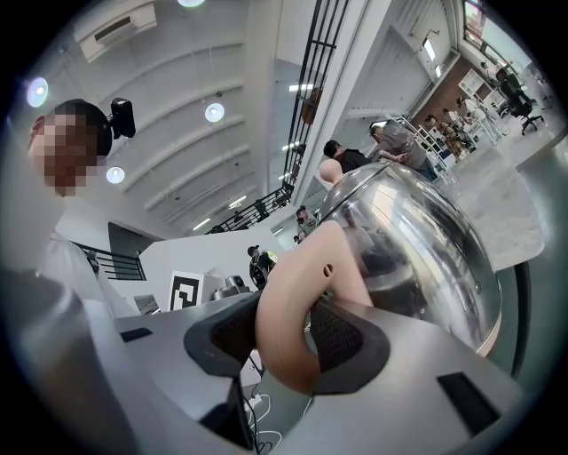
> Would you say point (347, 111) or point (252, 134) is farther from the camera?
point (252, 134)
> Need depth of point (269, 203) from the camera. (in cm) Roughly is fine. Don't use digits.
six hundred twenty-nine centimetres
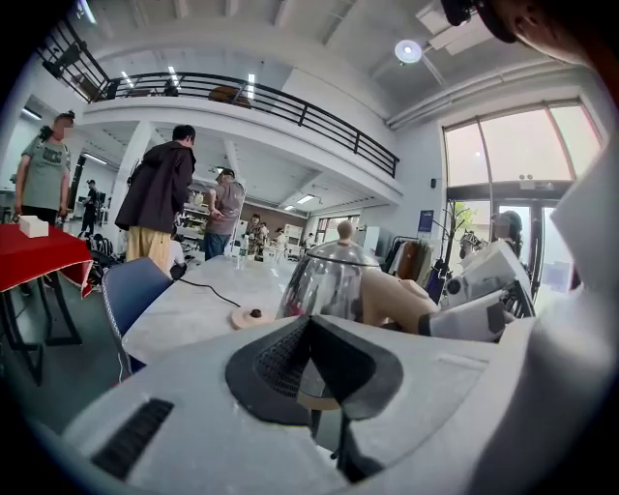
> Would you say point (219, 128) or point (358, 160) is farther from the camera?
point (358, 160)
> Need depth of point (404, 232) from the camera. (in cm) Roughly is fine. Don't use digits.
two hundred ninety-five centimetres
